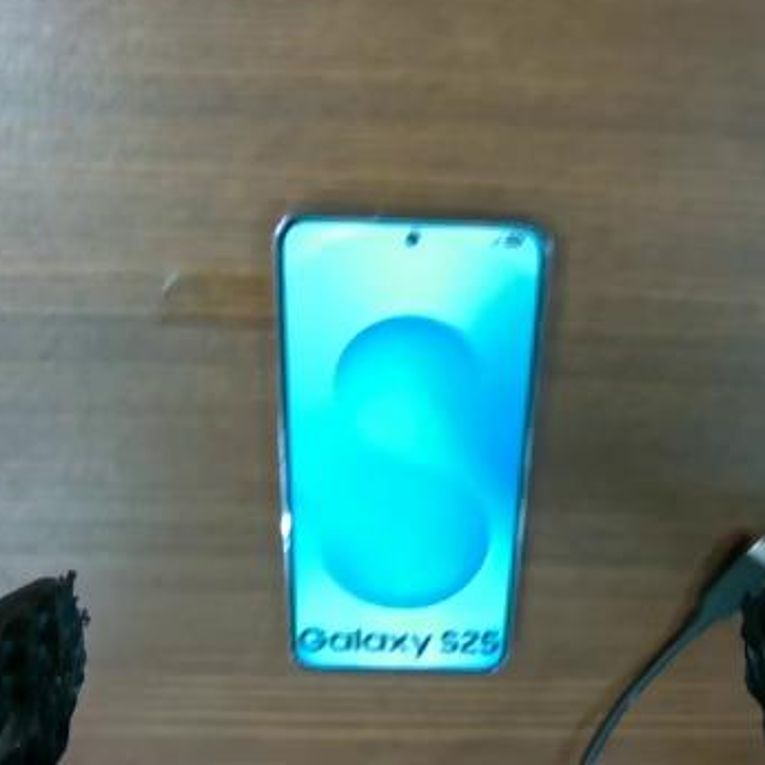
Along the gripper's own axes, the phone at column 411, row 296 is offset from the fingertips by 0 inches to the left, 0 inches up and 4 inches forward.
